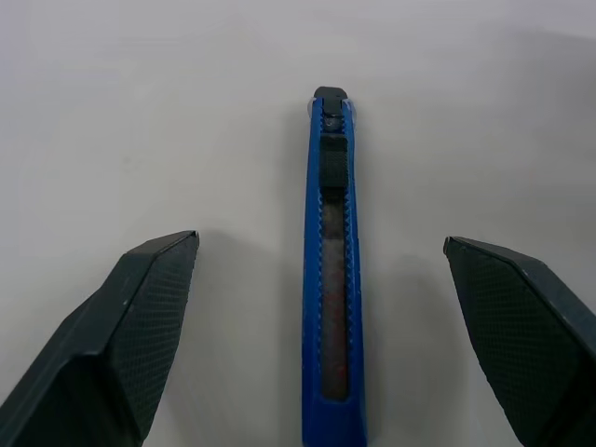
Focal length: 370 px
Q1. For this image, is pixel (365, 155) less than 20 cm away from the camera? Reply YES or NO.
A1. YES

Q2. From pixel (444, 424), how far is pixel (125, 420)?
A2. The distance is about 7 cm.

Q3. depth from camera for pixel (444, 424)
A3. I'd say 9 cm.

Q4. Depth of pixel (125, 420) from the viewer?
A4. Approximately 6 cm.

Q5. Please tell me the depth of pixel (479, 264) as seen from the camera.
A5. 8 cm from the camera.

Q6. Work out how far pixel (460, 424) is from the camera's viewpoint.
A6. I'd say 9 cm.

